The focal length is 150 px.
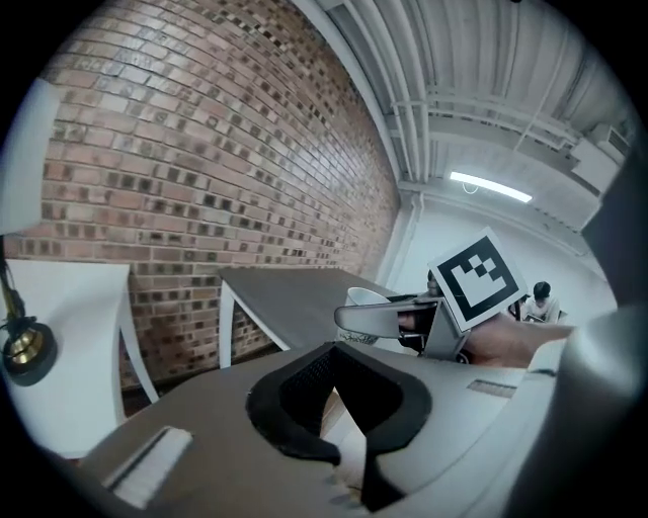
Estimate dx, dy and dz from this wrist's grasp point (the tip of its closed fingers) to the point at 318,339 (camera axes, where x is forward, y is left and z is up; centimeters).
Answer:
(29.9, 3.5, -17.4)

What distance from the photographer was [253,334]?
0.94 meters

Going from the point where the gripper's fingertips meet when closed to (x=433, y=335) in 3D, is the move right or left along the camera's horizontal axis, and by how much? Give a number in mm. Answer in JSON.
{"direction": "right", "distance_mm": 83}

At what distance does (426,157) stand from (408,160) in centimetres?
28.8

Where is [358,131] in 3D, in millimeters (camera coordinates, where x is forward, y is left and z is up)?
(1113, -278, 1169)

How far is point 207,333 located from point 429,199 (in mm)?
3493

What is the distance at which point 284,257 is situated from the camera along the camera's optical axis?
38.24 inches

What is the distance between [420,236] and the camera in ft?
9.30

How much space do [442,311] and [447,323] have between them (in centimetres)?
1.1

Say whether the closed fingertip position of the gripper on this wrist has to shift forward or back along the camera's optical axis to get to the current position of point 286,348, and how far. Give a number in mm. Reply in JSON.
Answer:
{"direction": "forward", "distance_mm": 272}

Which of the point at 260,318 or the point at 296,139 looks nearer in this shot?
the point at 260,318

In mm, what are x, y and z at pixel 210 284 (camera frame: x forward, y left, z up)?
(622, 567, -117)

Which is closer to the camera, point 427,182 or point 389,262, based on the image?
point 427,182

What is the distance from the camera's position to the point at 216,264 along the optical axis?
0.62m

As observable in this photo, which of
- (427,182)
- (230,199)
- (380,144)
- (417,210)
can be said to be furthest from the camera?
(417,210)

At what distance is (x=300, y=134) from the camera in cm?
71.7

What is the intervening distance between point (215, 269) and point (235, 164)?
1.603 feet

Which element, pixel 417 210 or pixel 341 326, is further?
pixel 417 210

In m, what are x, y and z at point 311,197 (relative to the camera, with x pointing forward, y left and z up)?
(0.985, 0.113, 0.427)

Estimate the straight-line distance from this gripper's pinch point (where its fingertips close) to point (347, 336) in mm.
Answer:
81

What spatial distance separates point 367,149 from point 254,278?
1.56 m

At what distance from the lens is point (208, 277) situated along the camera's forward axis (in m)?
0.60

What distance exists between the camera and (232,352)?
0.82 metres

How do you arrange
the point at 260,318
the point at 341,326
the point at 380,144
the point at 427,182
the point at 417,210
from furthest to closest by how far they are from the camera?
1. the point at 417,210
2. the point at 427,182
3. the point at 380,144
4. the point at 260,318
5. the point at 341,326

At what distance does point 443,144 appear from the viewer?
1.55 metres

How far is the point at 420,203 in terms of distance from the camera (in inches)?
101.99

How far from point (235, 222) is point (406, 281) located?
3.14 meters
